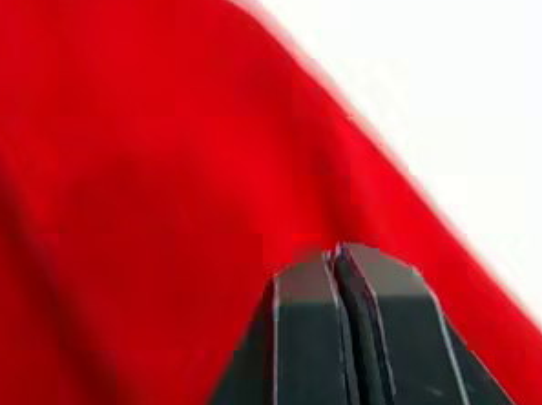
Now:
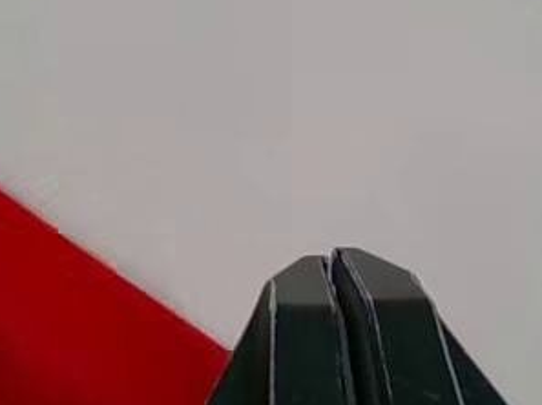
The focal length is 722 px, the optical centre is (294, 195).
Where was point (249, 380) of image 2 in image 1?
on the gripper
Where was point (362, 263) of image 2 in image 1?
on the gripper
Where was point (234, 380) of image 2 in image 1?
on the gripper
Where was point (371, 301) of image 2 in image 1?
on the gripper
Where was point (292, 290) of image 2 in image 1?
on the gripper
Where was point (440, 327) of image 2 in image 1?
on the gripper
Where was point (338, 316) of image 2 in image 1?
on the gripper
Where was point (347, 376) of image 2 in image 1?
on the gripper
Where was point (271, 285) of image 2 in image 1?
on the gripper
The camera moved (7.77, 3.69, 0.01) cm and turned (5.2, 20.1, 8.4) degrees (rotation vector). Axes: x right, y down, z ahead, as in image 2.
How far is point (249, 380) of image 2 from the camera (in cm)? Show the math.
In image 1: it moves with the camera, so can't triangulate
Depth ≈ 6.9 cm
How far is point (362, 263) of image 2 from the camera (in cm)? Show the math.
In image 1: it moves with the camera, so can't triangulate
Depth ≈ 8.6 cm
